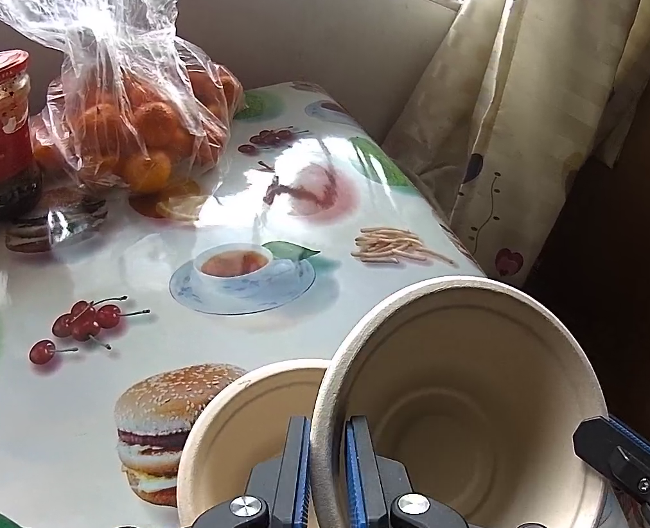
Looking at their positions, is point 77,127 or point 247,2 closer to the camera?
point 77,127

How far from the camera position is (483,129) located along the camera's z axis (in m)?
0.456

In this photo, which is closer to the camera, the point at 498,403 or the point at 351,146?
the point at 498,403

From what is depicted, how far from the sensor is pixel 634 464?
100 mm

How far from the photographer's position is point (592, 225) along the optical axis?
77.8 centimetres

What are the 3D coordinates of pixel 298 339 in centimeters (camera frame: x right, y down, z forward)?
(-1.8, 5.1, 26.6)

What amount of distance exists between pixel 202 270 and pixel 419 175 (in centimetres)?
52.7

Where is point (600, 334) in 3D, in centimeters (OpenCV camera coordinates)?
(65.8, 14.2, 76.6)

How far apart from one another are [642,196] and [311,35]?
756mm

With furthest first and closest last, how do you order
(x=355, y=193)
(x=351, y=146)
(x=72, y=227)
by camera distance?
(x=351, y=146)
(x=355, y=193)
(x=72, y=227)

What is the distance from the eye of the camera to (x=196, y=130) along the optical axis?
319 mm

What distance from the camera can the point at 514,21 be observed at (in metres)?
0.382

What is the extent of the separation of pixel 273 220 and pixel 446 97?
0.443 meters

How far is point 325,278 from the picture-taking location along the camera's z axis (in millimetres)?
311

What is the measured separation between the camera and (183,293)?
0.863 ft

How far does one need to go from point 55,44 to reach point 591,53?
574 millimetres

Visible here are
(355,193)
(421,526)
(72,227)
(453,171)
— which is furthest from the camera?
(453,171)

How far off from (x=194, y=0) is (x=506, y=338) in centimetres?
54.2

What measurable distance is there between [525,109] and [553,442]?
0.430m

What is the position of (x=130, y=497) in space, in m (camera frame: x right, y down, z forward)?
(-0.105, 0.119, 0.163)

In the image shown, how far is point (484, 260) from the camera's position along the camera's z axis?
53.4 centimetres

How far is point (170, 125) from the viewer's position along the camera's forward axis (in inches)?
11.78
